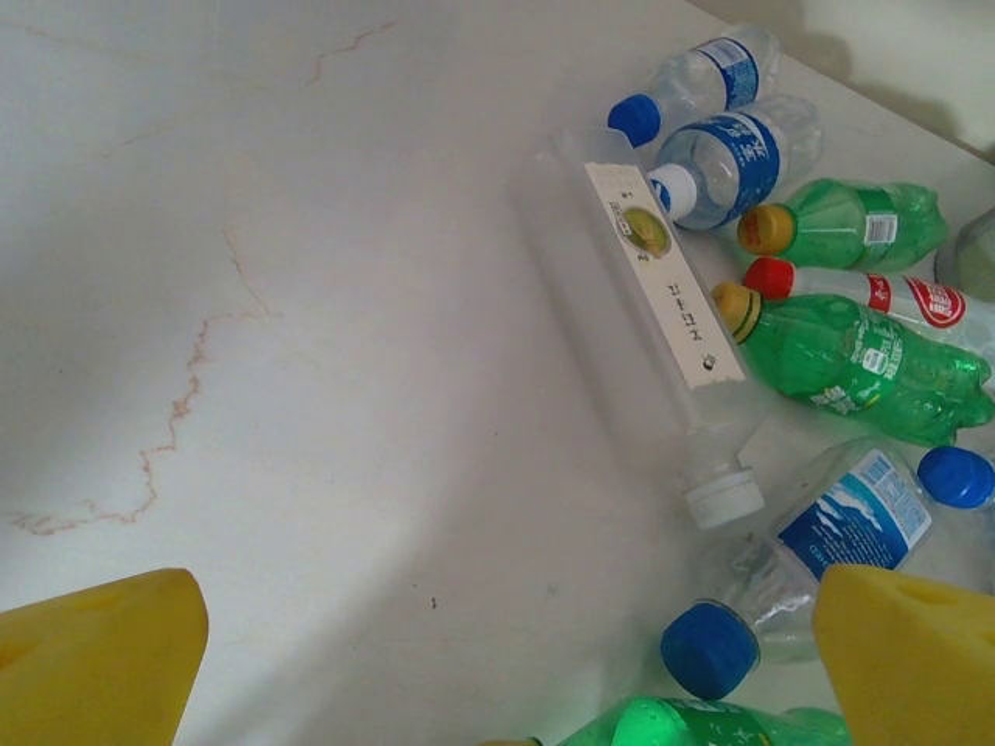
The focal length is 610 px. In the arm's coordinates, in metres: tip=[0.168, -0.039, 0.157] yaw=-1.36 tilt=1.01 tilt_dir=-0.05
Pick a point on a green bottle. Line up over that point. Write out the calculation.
Green bottle: pixel (834, 224)
Going straight down, the gripper lands at: (350, 665)
Gap right in the image: about 0.253 m
Gap up in the image: about 0.241 m
Image right, in the arm's axes = (cos(yaw), sin(yaw)) = (cos(-1.36), sin(-1.36)) = (0.209, -0.978)
Image up, in the arm's axes = (-sin(yaw), cos(yaw)) = (0.978, 0.209)
Move = gap right * image right + gap up * image up = 0.253 * (0.209, -0.978) + 0.241 * (0.978, 0.209) = (0.289, -0.197) m
New position = tip + move = (0.168, -0.039) + (0.289, -0.197) = (0.457, -0.236) m
Distance to move = sqrt(0.289^2 + (-0.197)^2) = 0.350 m
Already lined up (within 0.02 m)? 0.350 >= 0.02, so no
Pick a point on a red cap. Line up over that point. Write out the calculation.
Red cap: pixel (768, 275)
Going straight down, the gripper lands at: (350, 665)
Gap right in the image: about 0.216 m
Gap up in the image: about 0.211 m
Image right, in the arm's axes = (cos(yaw), sin(yaw)) = (cos(-1.36), sin(-1.36)) = (0.209, -0.978)
Image up, in the arm's axes = (-sin(yaw), cos(yaw)) = (0.978, 0.209)
Move = gap right * image right + gap up * image up = 0.216 * (0.209, -0.978) + 0.211 * (0.978, 0.209) = (0.252, -0.167) m
New position = tip + move = (0.168, -0.039) + (0.252, -0.167) = (0.420, -0.206) m
Distance to move = sqrt(0.252^2 + (-0.167)^2) = 0.302 m
Already lined up (within 0.02 m)? 0.302 >= 0.02, so no
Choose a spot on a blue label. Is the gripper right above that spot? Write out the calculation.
Blue label: pixel (751, 143)
Going straight down, the gripper lands at: (350, 665)
Gap right in the image: about 0.187 m
Gap up in the image: about 0.270 m
Image right, in the arm's axes = (cos(yaw), sin(yaw)) = (cos(-1.36), sin(-1.36)) = (0.209, -0.978)
Image up, in the arm's axes = (-sin(yaw), cos(yaw)) = (0.978, 0.209)
Move = gap right * image right + gap up * image up = 0.187 * (0.209, -0.978) + 0.270 * (0.978, 0.209) = (0.303, -0.126) m
New position = tip + move = (0.168, -0.039) + (0.303, -0.126) = (0.471, -0.165) m
Distance to move = sqrt(0.303^2 + (-0.126)^2) = 0.328 m
Lined up (within 0.02 m)? 0.328 >= 0.02, so no
